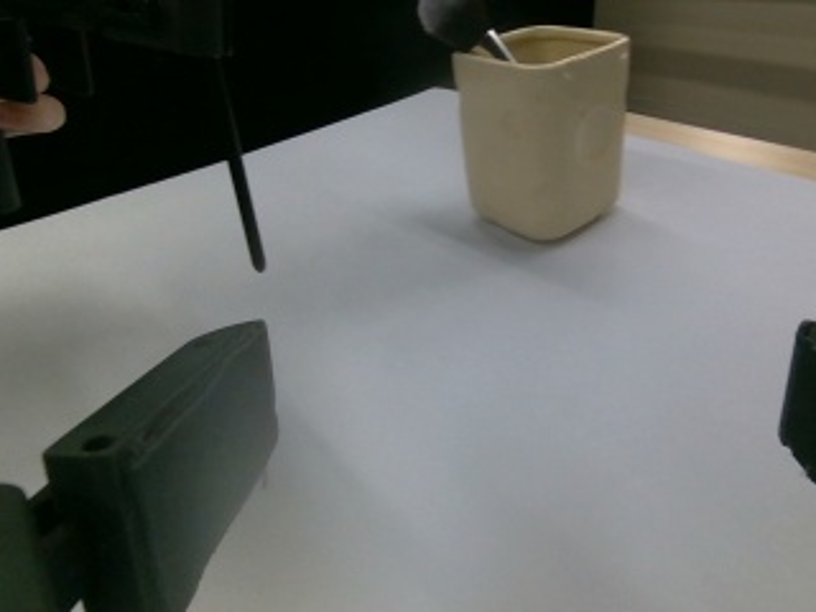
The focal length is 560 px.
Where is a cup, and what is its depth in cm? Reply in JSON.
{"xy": [541, 100], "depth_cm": 28.7}
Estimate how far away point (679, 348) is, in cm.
26.1
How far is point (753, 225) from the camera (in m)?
0.34
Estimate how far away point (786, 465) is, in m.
0.20
